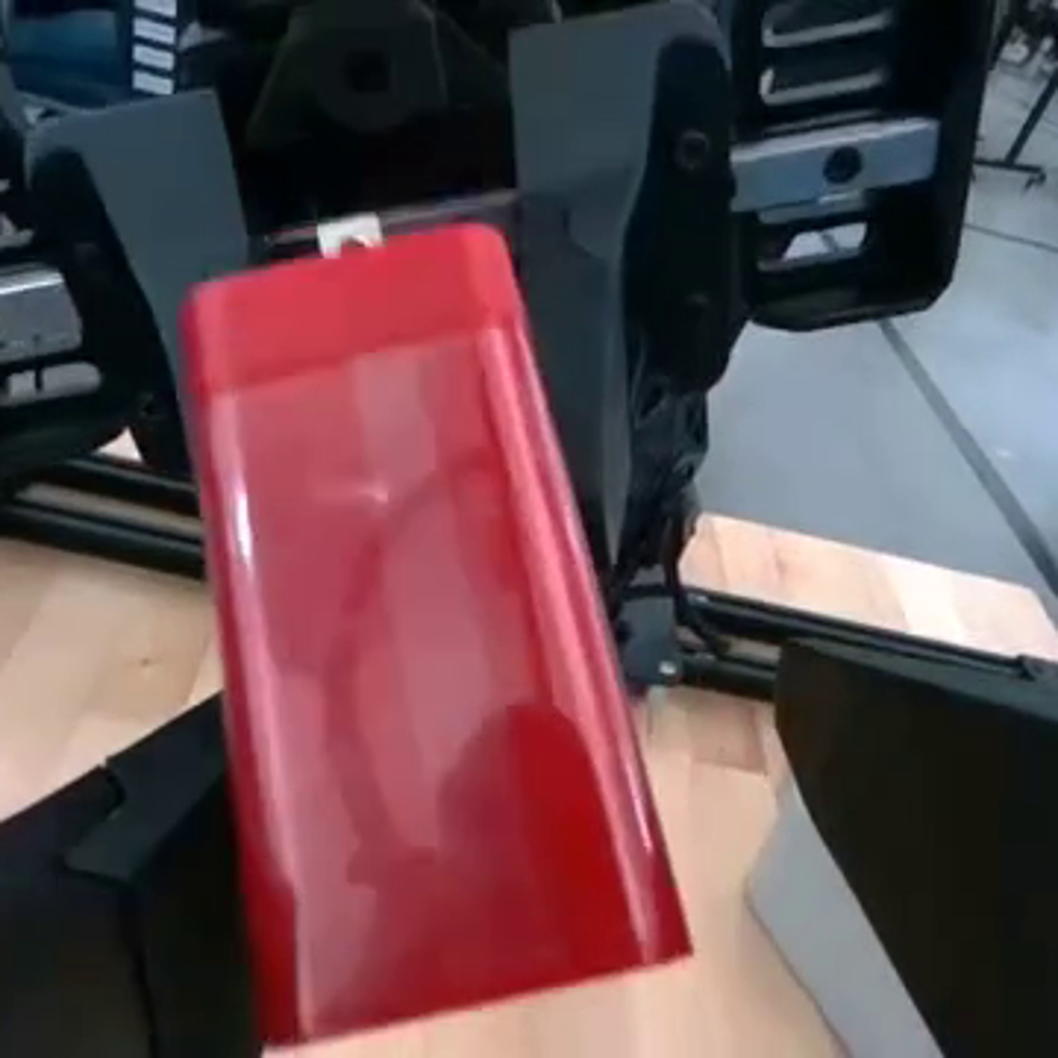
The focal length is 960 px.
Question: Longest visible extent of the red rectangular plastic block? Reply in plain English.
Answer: The span of the red rectangular plastic block along its longest direction is 6.1 centimeters.

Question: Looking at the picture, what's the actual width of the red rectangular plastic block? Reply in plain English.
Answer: From the image, the width of the red rectangular plastic block is estimated at 3.0 centimeters.

